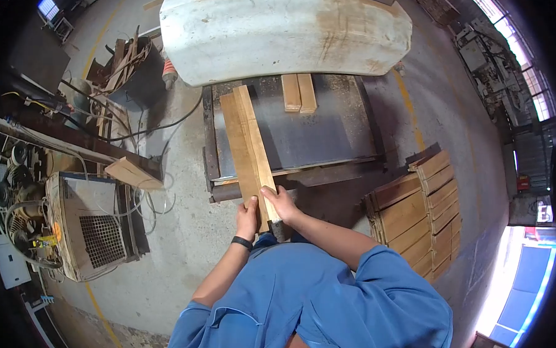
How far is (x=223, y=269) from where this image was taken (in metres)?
0.411

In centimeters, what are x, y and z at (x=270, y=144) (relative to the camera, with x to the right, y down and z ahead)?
(-2.7, -10.4, 66.2)

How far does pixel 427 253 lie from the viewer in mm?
1137

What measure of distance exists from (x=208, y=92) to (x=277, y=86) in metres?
0.267

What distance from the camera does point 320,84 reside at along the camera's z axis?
71.6cm

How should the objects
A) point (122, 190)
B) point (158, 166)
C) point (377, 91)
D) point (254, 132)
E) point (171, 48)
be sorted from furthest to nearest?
point (377, 91) → point (158, 166) → point (122, 190) → point (254, 132) → point (171, 48)

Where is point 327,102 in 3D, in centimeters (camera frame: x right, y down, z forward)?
(19.9, -28.5, 70.8)

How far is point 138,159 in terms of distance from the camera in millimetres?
1063

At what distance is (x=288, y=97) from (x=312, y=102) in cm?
8.7

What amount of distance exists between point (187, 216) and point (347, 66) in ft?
4.817

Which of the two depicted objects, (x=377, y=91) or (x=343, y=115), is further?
(x=377, y=91)

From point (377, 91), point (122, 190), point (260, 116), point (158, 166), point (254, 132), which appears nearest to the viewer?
point (254, 132)

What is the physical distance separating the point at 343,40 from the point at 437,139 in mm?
2291

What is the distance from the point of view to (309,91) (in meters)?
0.646

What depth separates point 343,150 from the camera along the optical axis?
2.256 ft

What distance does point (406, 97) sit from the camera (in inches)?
69.94

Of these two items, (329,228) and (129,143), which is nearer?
(329,228)

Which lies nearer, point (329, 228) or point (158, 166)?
point (329, 228)

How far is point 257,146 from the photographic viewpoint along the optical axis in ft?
1.896

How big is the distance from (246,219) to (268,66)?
1.504ft

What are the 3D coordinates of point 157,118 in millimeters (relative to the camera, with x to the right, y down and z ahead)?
(-1090, -523, 1438)

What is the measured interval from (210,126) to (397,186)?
129.5 centimetres

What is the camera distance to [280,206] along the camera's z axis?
1.708ft
